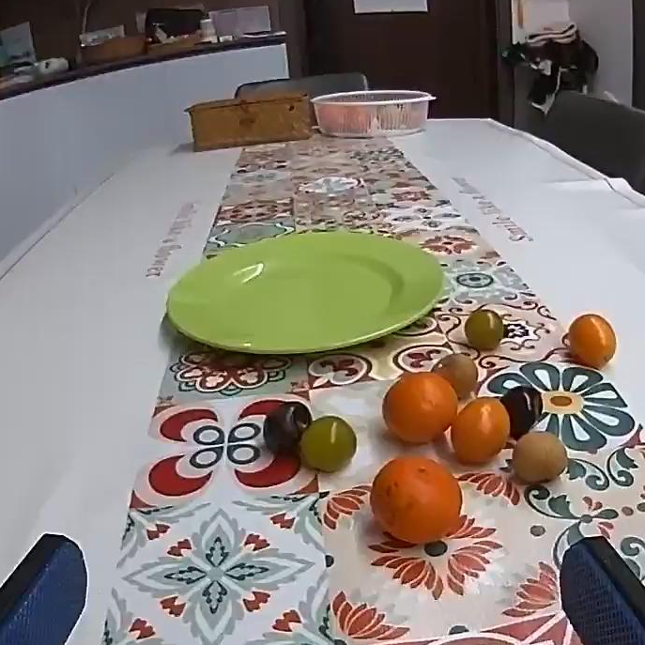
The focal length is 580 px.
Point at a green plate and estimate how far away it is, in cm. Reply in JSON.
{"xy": [327, 291], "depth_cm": 47.2}
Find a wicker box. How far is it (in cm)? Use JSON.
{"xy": [269, 116], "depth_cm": 111.9}
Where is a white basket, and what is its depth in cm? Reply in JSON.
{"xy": [358, 113], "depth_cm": 110.5}
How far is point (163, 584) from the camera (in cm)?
24.3
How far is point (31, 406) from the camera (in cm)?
37.6
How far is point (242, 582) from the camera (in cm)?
24.2
